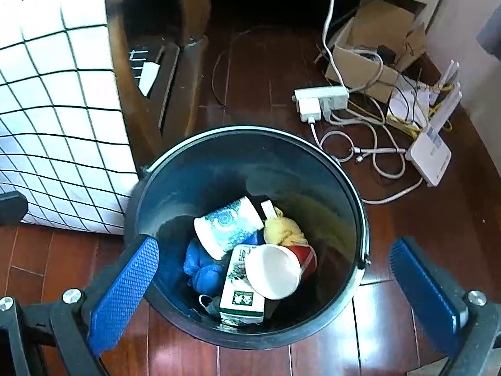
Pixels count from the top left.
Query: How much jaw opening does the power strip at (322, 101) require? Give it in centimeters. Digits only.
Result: 8.3
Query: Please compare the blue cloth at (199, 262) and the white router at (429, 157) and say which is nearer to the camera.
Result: blue cloth
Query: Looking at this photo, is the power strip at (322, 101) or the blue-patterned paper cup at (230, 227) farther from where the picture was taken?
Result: power strip
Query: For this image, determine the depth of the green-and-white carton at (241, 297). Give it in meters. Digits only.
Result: 0.306
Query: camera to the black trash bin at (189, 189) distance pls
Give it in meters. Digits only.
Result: 0.353
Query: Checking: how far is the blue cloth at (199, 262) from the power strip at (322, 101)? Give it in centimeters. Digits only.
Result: 45.9
